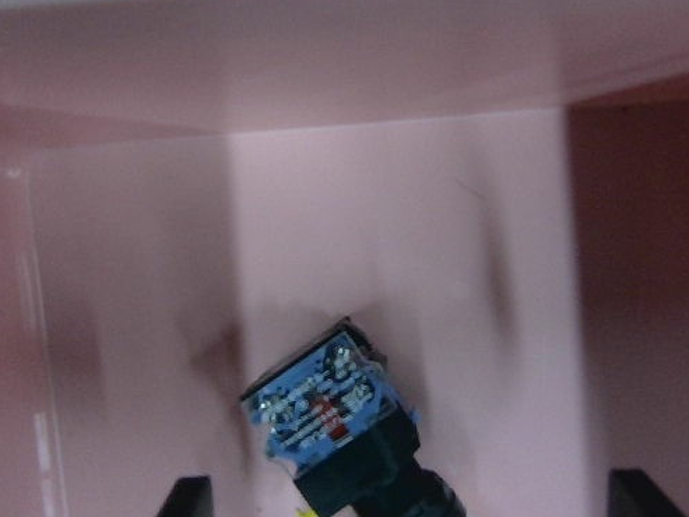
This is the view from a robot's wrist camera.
What is the depth value of the button @ column 336, row 414 in cm? Tell me briefly. Depth: 16 cm.
What is the depth value of the surface at column 197, row 317 in cm? Tell me briefly. Depth: 19 cm.
What is the depth value of the surface at column 92, row 102 in cm? Tell me briefly. Depth: 15 cm.
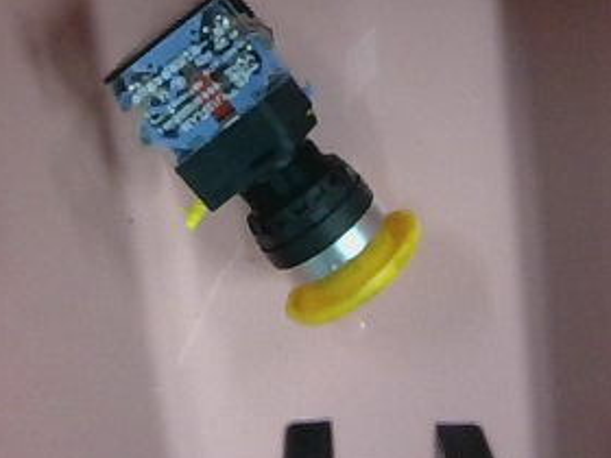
What is the depth value of the button @ column 262, row 171 in cm? Tell me briefly. Depth: 22 cm.
What is the depth value of the surface at column 446, row 275 in cm? Tell me briefly. Depth: 27 cm.
What is the depth value of the surface at column 258, row 103 in cm? Tell me briefly. Depth: 22 cm.
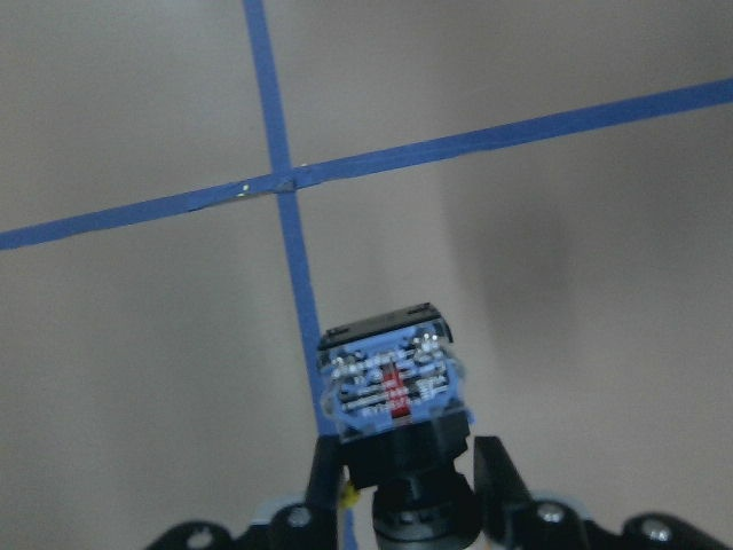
What is the depth value of the button @ column 389, row 384 in cm? Tell me briefly. Depth: 14 cm.
What is the depth value of the surface at column 581, row 362 in cm? Tell me briefly. Depth: 24 cm.
What is the depth value of the surface at column 514, row 18 in cm? Tell me briefly. Depth: 24 cm.
